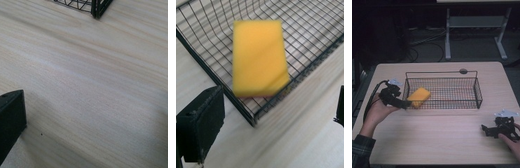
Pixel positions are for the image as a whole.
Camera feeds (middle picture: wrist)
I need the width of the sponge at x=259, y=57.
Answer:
My estimate is 0.067 meters.
